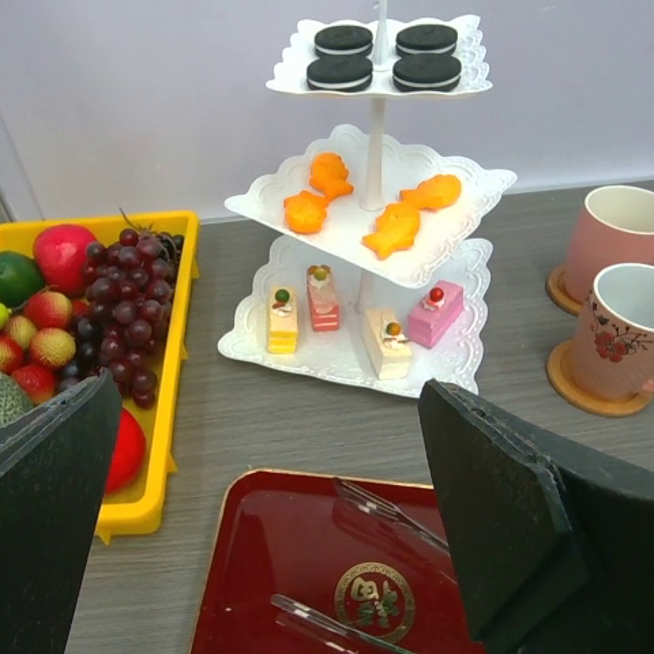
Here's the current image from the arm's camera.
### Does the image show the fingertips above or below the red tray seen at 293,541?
Above

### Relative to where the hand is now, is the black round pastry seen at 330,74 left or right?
Right

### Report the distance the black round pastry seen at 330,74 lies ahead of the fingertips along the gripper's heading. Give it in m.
0.284 meters

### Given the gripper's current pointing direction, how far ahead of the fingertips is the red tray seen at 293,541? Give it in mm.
54 millimeters

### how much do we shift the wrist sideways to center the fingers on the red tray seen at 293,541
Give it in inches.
Right 0.4 inches

